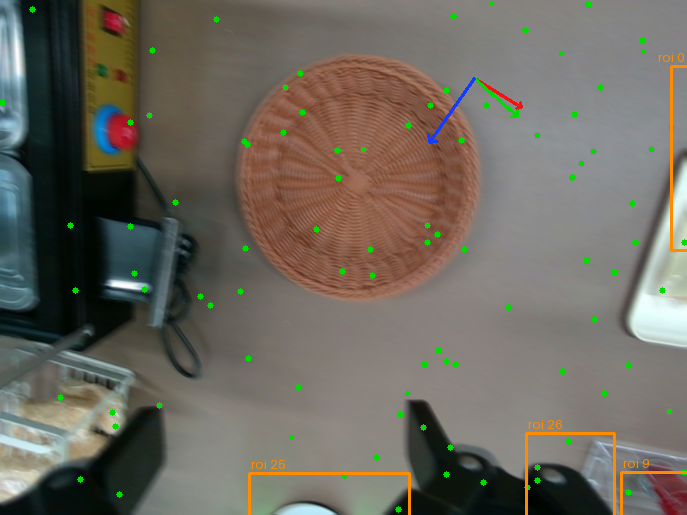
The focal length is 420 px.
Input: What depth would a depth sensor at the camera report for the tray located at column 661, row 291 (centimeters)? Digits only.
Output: 55.4
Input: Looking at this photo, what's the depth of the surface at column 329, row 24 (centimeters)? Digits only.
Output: 51.3
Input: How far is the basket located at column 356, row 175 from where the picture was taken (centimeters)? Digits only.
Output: 54.0
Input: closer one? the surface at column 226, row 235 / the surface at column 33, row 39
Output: surface at column 33, row 39
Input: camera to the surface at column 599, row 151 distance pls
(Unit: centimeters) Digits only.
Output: 52.0
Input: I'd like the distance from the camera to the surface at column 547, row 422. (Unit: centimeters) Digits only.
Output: 62.4
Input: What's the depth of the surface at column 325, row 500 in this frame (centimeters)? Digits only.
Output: 70.3
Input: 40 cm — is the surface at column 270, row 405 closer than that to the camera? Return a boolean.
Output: False
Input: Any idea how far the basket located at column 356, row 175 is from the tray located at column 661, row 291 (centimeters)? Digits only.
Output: 43.5
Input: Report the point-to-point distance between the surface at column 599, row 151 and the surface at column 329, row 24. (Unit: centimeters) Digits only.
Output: 37.3
